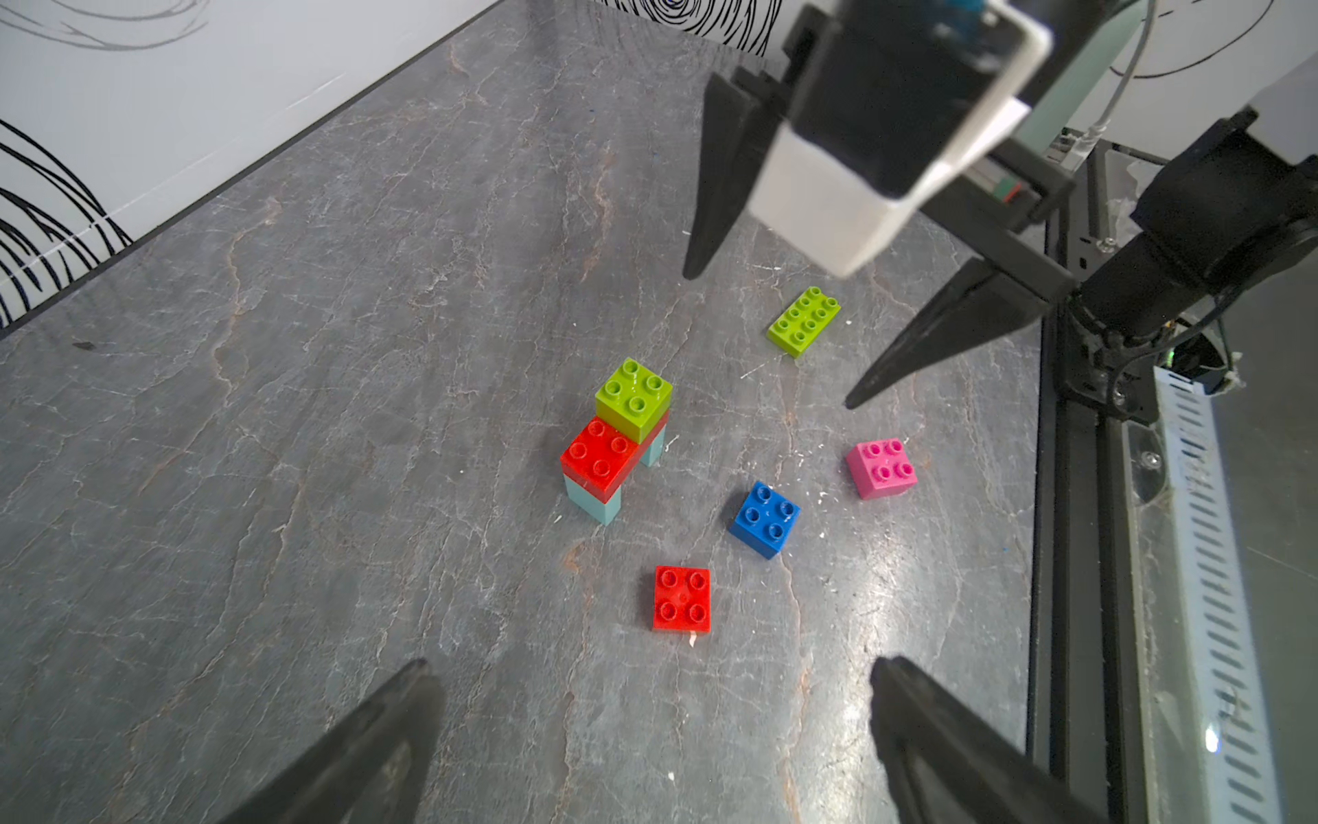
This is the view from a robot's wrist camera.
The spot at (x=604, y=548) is 0.0 inches above the table.
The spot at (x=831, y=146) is 9.3 inches above the table.
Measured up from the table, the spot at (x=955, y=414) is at 0.0 inches.
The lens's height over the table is 11.4 inches.
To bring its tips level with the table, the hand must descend 7.2 inches.
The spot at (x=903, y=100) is 9.7 inches above the table.
